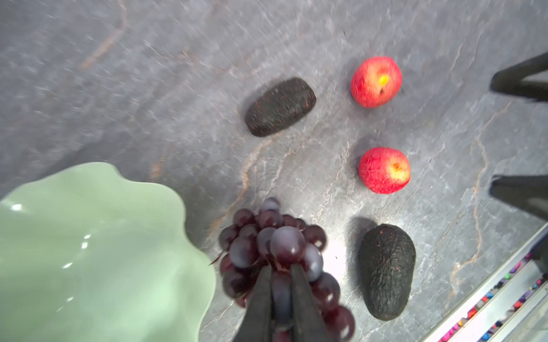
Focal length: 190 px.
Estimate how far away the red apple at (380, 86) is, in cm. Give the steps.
Real size ≈ 5.2 cm
Endpoints: (360, 66), (392, 98)
Size in the image = √((392 - 360)² + (98 - 66)²) = 45 px
Depth = focal length · real size / size in the image = 190 · 5.2 / 45 = 22.0 cm
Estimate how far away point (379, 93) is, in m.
0.223
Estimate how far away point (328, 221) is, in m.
0.244
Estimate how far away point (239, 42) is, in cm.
27.0
